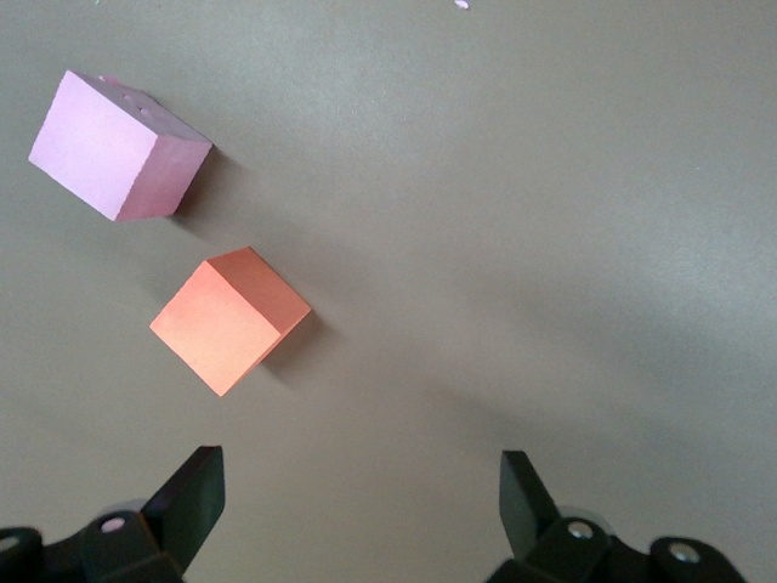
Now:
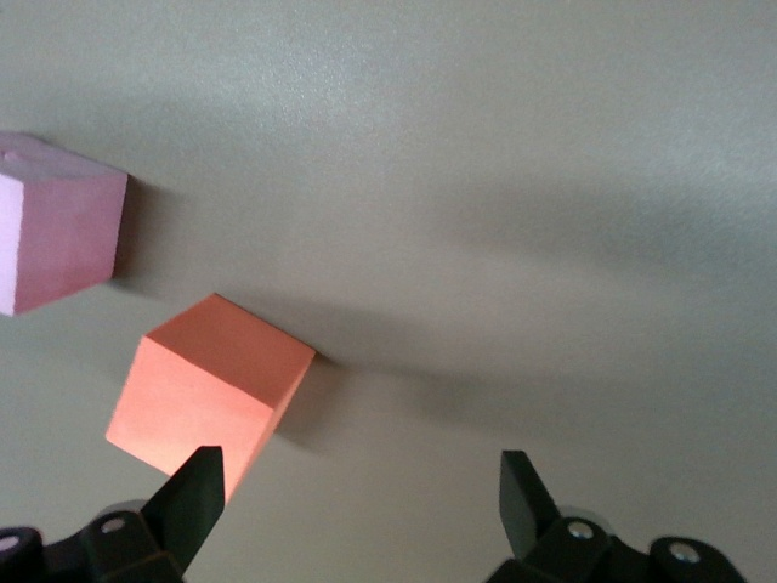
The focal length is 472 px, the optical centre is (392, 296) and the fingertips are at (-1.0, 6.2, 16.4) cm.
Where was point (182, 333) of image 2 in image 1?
[228, 266]
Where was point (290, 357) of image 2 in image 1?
[295, 306]
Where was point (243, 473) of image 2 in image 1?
[242, 375]
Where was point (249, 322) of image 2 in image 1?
[270, 273]
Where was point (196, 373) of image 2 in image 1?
[233, 295]
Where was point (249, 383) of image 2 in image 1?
[267, 312]
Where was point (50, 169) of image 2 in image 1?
[168, 128]
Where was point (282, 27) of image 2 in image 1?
[355, 79]
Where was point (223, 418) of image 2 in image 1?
[243, 331]
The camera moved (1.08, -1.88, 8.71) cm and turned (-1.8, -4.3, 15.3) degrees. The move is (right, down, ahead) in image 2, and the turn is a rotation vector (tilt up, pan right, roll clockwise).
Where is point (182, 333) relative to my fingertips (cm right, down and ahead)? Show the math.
Same point in image 1: (228, 266)
Lens distortion: small
With the camera's turn undone = (228, 266) rotated by (1.8, 4.3, -15.3) degrees = (262, 291)
Disparity in x = 262 − 182 = 80 px
Pixels from centre = 262 − 392 = -130 px
Depth = (focal length × move right − pixels from centre × move ahead) / disparity = (472 × 1.08 − (-130) × 8.71) / 80 = (509.76 − (-1132.3)) / 80 = 1642.06 / 80 = 20.5 cm
Right of the camera = (x − centre x) × depth / focal length = (182 − 392) × 20.5 / 472 = -9.1 cm
Down from the camera = (y − centre y) × depth / focal length = (333 − 296) × 20.5 / 472 = 1.6 cm
Offset = (right, down, depth) − fingertips = (-9.1, 1.6, 20.5) − (-1.0, 6.2, 16.4) = (-8.1, -4.6, 4.1) cm
Between the fingers? no
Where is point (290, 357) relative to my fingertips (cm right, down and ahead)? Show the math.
Same point in image 1: (295, 306)
Lens distortion: small
With the camera's turn undone = (295, 306) rotated by (1.8, 4.3, -15.3) degrees = (335, 312)
Disparity in x = 335 − 290 = 45 px
Pixels from centre = 335 − 392 = -57 px
Depth = (focal length × move right − pixels from centre × move ahead) / disparity = (472 × 1.08 − (-57) × 8.71) / 45 = (509.76 − (-496.47)) / 45 = 1006.23 / 45 = 22.4 cm
Right of the camera = (x − centre x) × depth / focal length = (290 − 392) × 22.4 / 472 = -4.8 cm
Down from the camera = (y − centre y) × depth / focal length = (357 − 296) × 22.4 / 472 = 2.9 cm
Offset = (right, down, depth) − fingertips = (-4.8, 2.9, 22.4) − (-1.0, 6.2, 16.4) = (-3.8, -3.3, 6.0) cm
Between the fingers? no
